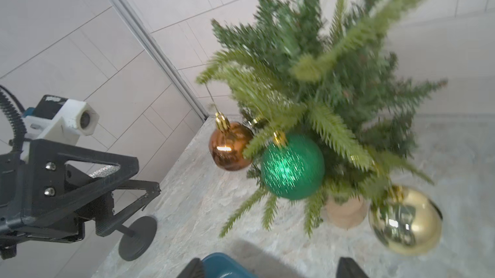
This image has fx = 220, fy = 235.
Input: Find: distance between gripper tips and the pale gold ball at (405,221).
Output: 14.9 centimetres.
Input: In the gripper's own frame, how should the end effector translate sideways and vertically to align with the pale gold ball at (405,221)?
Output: Move the gripper 11.5 centimetres right and 5.3 centimetres down.
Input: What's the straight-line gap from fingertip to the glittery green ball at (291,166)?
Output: Close to 9.4 centimetres.
